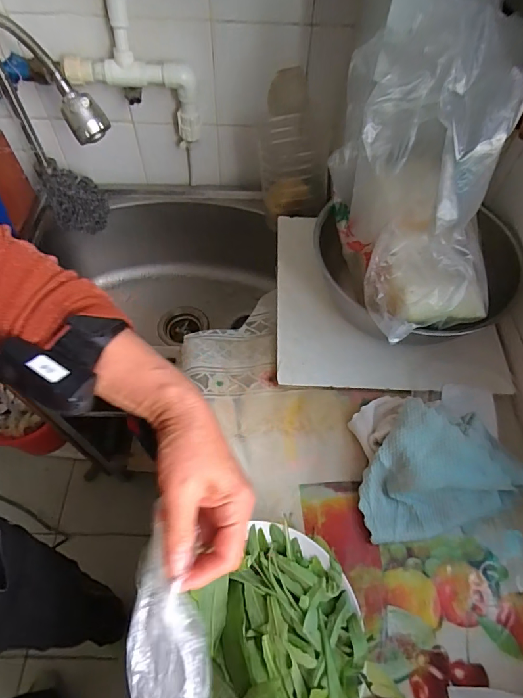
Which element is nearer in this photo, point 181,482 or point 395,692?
point 181,482

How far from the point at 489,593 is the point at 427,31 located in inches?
20.33

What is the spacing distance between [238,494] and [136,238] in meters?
0.774

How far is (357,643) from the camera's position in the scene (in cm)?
34.2

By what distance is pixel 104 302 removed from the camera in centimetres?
31.5

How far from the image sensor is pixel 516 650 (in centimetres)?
38.1

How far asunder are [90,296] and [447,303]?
1.082ft

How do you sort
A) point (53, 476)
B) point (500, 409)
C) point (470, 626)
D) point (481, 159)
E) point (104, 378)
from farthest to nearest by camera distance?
point (53, 476)
point (500, 409)
point (470, 626)
point (481, 159)
point (104, 378)

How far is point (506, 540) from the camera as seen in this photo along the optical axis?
0.428 m

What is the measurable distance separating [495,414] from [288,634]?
0.349 meters

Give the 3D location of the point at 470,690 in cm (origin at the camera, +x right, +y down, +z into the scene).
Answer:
(19.1, 31.3, 36.0)

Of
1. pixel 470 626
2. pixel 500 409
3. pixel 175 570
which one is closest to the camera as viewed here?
pixel 175 570

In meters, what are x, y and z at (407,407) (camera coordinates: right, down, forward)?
(0.162, 0.067, 0.456)

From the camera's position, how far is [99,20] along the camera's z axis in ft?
2.046

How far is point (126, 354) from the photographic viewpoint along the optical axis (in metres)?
0.307

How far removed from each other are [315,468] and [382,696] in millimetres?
214

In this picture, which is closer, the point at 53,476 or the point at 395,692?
the point at 395,692

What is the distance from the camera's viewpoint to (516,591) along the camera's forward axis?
408 mm

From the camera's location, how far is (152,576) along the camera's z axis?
11.52 inches

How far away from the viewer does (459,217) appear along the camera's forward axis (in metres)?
0.385

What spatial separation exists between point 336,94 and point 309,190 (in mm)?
153

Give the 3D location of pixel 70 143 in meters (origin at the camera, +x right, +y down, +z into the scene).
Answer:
(-0.366, -0.390, 0.800)

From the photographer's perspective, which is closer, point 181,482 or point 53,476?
point 181,482
